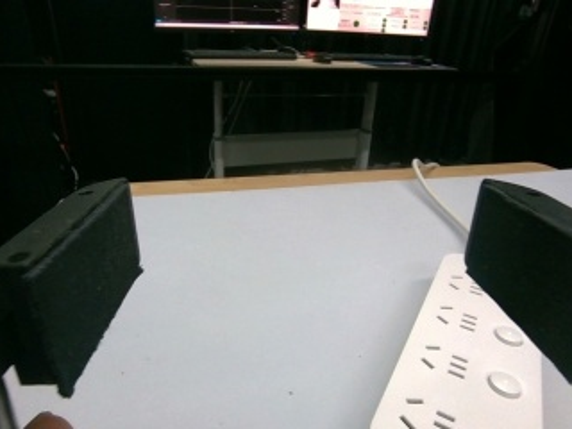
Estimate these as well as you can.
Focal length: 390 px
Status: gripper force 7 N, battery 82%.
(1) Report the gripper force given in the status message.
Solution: 7 N
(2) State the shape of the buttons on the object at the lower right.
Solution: Round
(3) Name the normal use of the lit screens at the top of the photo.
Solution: Displaying computer output
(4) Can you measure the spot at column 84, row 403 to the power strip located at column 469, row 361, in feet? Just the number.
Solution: 0.7
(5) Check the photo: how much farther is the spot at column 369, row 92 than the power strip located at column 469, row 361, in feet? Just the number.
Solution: 5.9
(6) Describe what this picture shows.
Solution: Two dark gripper fingers reach over a pale tabletop with a white power strip at the right, while a desk with two lit monitors stands in the dark background.
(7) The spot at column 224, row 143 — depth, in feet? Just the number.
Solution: 6.3
